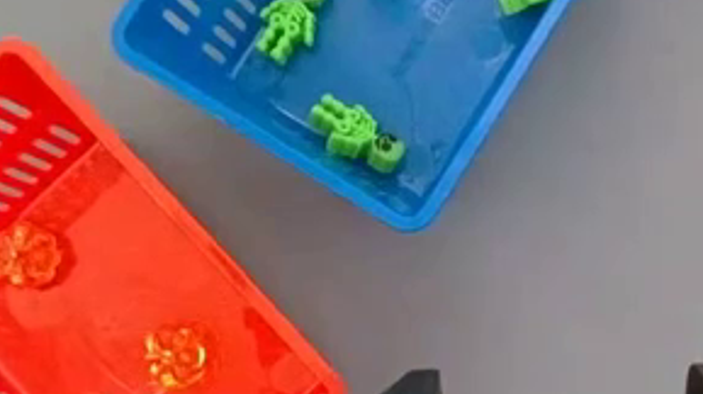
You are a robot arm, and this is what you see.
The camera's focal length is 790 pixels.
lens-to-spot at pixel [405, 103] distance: 292 millimeters
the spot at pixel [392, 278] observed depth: 286 millimeters
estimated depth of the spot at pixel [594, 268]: 272 millimeters
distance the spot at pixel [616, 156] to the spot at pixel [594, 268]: 41 millimeters
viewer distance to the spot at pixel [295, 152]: 240 millimeters
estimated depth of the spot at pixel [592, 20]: 288 millimeters
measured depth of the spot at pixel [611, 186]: 276 millimeters
